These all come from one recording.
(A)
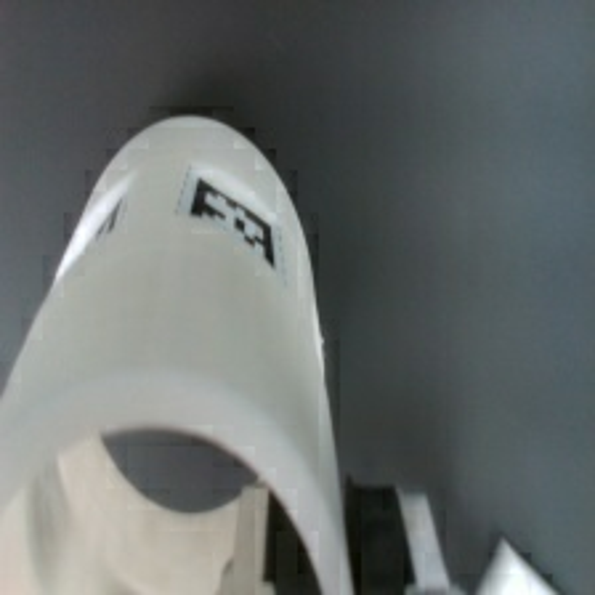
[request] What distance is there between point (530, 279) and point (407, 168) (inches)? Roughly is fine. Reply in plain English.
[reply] Point (530, 279) and point (407, 168) are 3 in apart.
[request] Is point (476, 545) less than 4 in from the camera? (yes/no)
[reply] no
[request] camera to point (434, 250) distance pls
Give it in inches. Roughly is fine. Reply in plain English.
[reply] The camera is separated from point (434, 250) by 7 in.
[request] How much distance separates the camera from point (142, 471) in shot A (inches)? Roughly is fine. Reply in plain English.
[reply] The distance between the lens and point (142, 471) in shot A is 7 in.
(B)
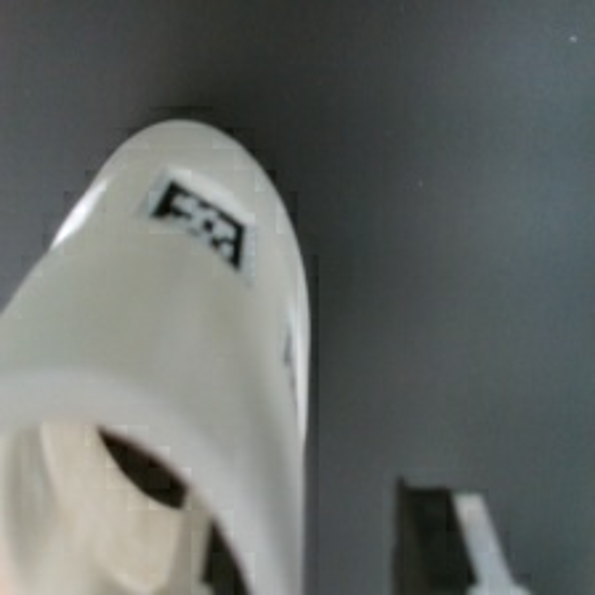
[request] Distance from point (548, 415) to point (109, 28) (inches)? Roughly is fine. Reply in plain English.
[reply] Point (548, 415) lies at a distance from point (109, 28) of about 7 in.
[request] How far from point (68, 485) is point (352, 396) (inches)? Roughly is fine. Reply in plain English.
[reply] The distance of point (352, 396) from point (68, 485) is about 4 in.
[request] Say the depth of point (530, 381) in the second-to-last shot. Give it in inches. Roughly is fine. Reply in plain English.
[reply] The distance between the camera and point (530, 381) in the second-to-last shot comes out to 8 in.
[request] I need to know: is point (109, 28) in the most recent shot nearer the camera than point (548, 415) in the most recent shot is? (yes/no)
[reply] yes
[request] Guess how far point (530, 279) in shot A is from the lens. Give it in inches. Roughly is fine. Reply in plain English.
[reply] The camera is separated from point (530, 279) in shot A by 8 in.
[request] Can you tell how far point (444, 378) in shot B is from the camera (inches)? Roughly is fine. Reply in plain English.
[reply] The camera is separated from point (444, 378) in shot B by 7 in.
